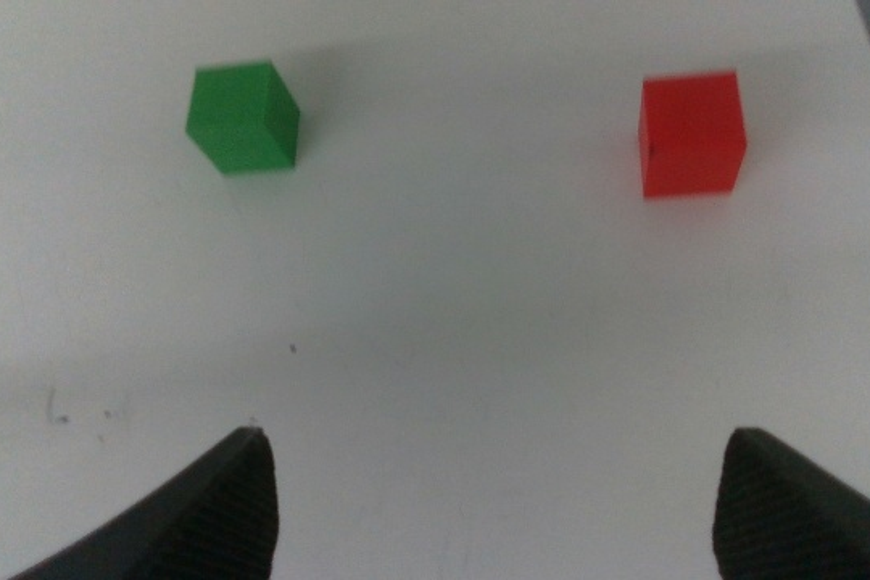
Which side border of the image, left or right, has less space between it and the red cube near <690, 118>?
right
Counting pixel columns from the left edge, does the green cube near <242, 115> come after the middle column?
no
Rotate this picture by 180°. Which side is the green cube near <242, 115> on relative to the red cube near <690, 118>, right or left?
right
